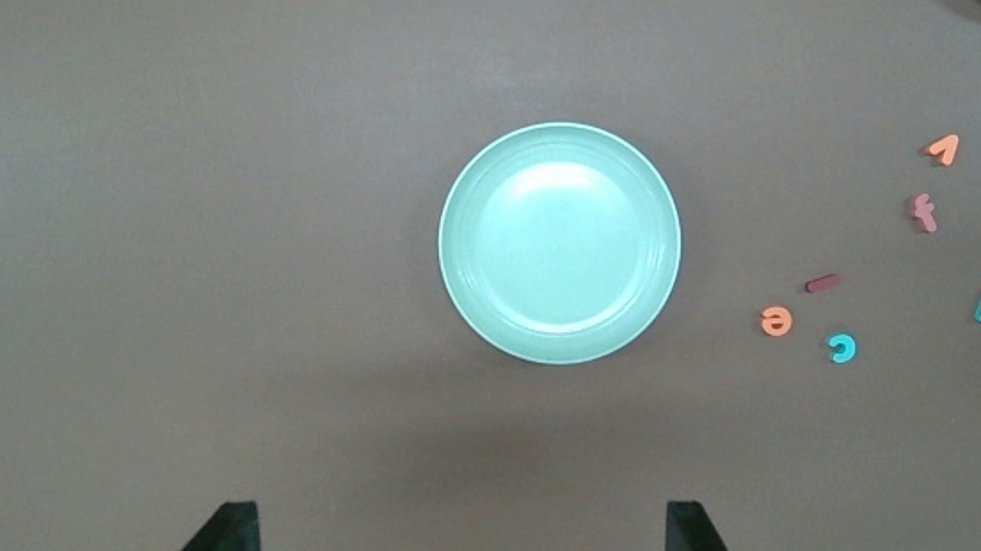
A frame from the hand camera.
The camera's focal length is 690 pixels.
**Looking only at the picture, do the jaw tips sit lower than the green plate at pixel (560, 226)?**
Yes.

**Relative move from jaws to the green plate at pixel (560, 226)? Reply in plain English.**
Reaching the green plate at pixel (560, 226) means the fingers travel 5.3 cm right, 5.1 cm up and 42.0 cm forward.

